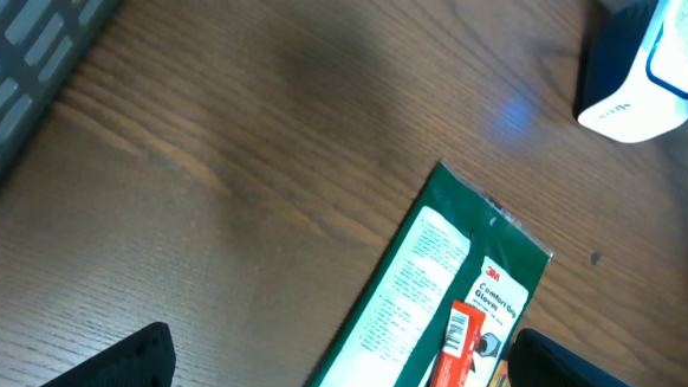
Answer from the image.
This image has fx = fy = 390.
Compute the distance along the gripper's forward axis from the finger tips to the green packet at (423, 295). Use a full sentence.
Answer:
Along where the gripper points, the separation between its tips and the green packet at (423, 295) is 16.6 cm.
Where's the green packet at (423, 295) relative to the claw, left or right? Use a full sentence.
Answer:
To reach the green packet at (423, 295), the hand has to go right.
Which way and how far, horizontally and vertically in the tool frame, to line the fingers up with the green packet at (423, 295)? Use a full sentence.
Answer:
The alignment correction needed for the green packet at (423, 295) in the gripper's frame is 6.1 cm right and 11.3 cm down.
